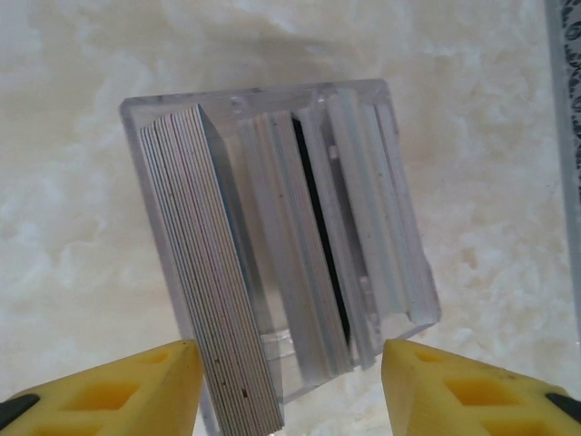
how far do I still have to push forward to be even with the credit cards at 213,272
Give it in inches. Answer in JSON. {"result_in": 0.3}
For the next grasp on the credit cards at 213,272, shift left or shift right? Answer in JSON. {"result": "left"}
